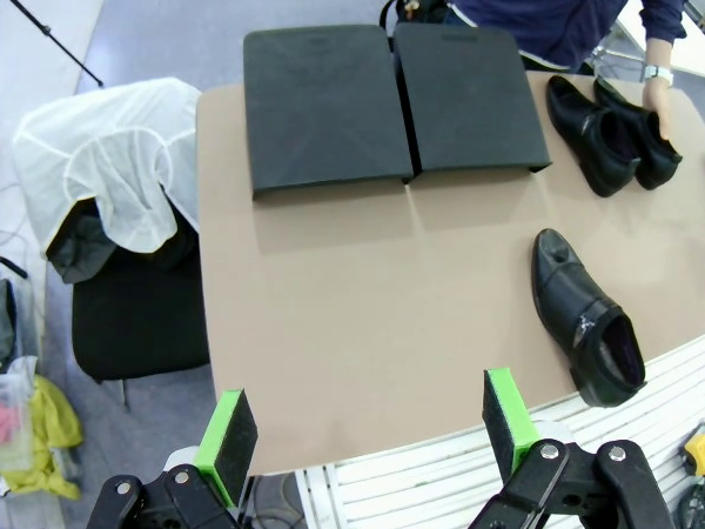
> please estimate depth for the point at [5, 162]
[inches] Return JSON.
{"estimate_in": 63.8}
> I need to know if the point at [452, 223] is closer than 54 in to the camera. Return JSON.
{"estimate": true}
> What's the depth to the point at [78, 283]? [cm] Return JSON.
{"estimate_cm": 102.4}
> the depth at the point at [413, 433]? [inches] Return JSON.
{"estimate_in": 19.7}
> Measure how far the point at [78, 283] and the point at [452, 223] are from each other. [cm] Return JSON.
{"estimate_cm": 100.9}
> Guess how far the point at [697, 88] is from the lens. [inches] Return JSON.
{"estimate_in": 85.1}
